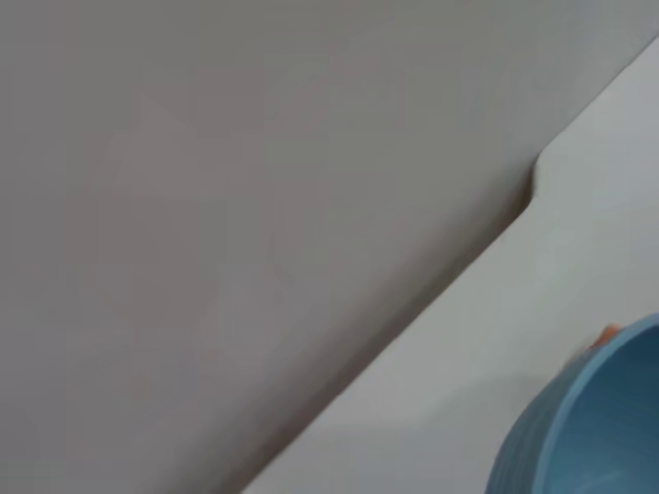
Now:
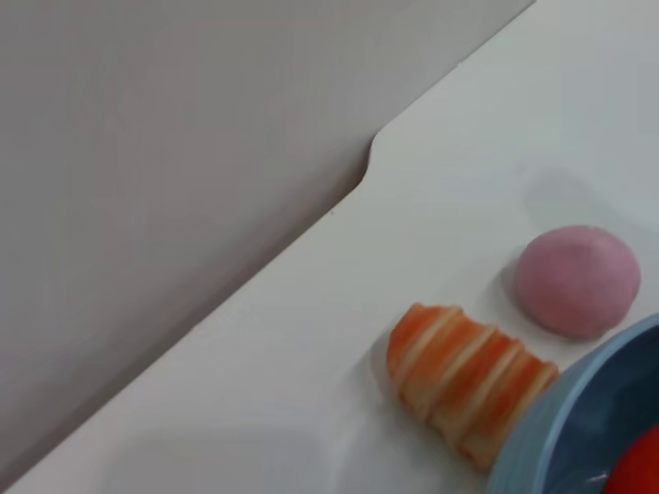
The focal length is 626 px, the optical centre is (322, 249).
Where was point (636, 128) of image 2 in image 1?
out of view
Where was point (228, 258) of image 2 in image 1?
[405, 286]
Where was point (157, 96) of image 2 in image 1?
[351, 150]
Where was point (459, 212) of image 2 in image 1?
[641, 227]
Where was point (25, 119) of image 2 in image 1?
[252, 187]
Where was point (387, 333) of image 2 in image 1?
[576, 357]
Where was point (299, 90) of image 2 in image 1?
[470, 122]
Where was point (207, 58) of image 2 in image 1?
[392, 109]
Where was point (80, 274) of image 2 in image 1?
[288, 311]
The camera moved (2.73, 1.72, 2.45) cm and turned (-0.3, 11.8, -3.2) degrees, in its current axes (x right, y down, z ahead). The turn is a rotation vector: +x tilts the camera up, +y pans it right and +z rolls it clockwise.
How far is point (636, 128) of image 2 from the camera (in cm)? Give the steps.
In image 1: out of view, so can't triangulate
Estimated depth ≈ 46.1 cm
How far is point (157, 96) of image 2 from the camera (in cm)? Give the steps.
In image 1: (351, 150)
Lens distortion: small
Corrected for the turn = (351, 150) rotated by (0.3, -11.8, 3.2) degrees = (227, 144)
Parallax in x = 227 − 157 = 70 px
Pixels from centre = 227 − 322 = -95 px
Depth = (focal length × move right − pixels from centre × move ahead) / parallax = (626 × 2.73 − (-95) × 2.45) / 70 = (1708.98 − (-232.75)) / 70 = 1941.73 / 70 = 27.7 cm
